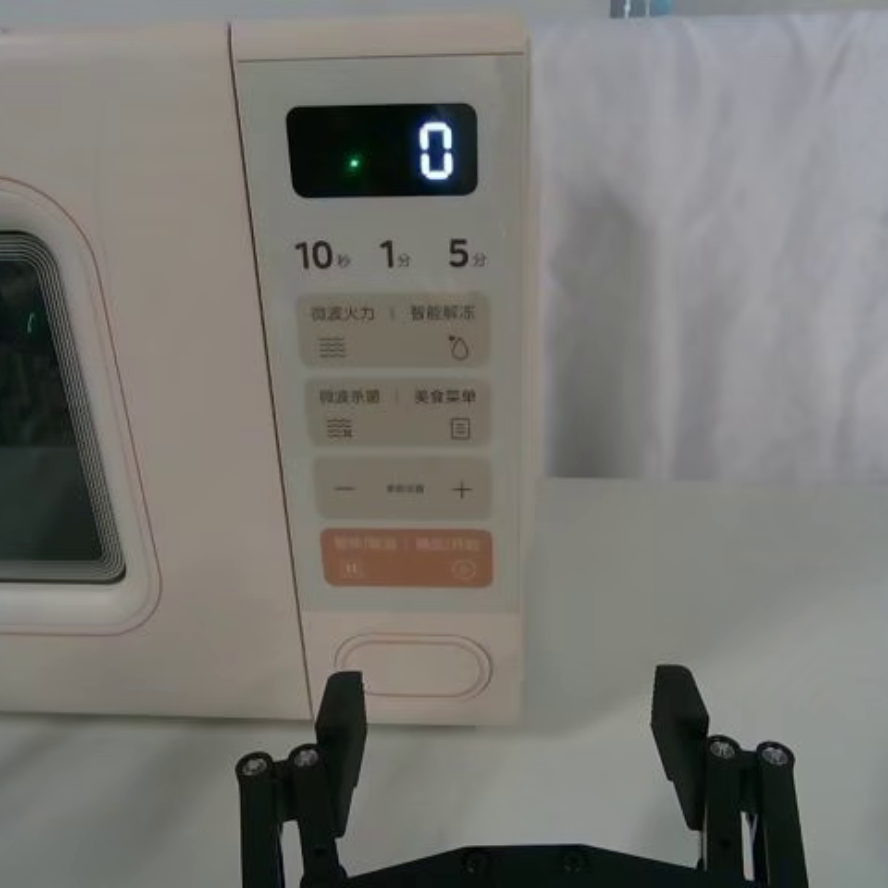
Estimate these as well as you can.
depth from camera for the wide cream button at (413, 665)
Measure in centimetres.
about 26.7 cm
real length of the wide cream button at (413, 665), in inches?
about 2.3 in
